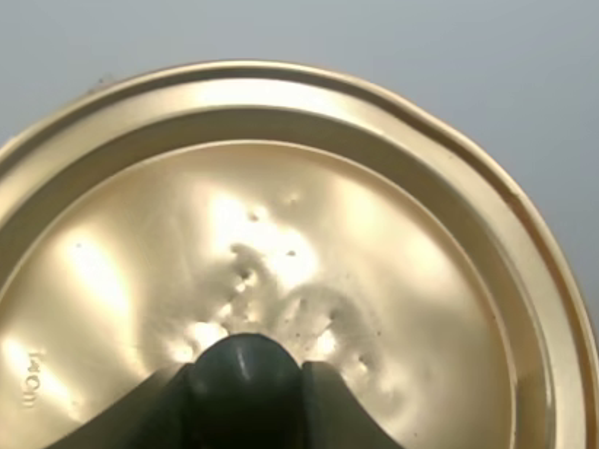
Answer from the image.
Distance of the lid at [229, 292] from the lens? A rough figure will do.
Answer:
15 centimeters
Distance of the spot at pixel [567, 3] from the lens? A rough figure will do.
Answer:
37 centimeters
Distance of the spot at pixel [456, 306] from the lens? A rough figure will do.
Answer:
16 centimeters
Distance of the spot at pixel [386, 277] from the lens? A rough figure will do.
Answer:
16 centimeters
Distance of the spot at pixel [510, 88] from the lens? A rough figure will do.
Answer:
38 centimeters
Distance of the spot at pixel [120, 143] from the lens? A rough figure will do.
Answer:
16 centimeters
